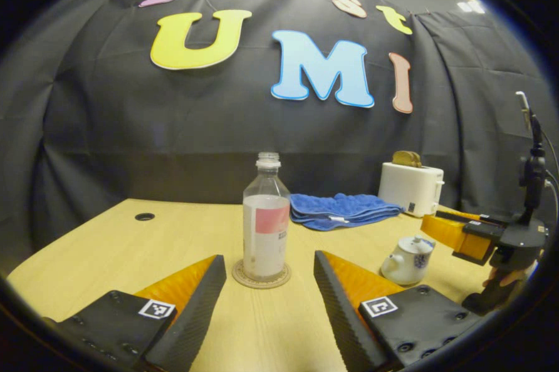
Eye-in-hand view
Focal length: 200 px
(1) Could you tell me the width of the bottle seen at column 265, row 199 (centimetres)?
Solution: About 5.8 centimetres
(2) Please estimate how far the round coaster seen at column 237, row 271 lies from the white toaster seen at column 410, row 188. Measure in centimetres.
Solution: About 60.2 centimetres
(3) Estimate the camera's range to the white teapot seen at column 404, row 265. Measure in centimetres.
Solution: About 21.3 centimetres
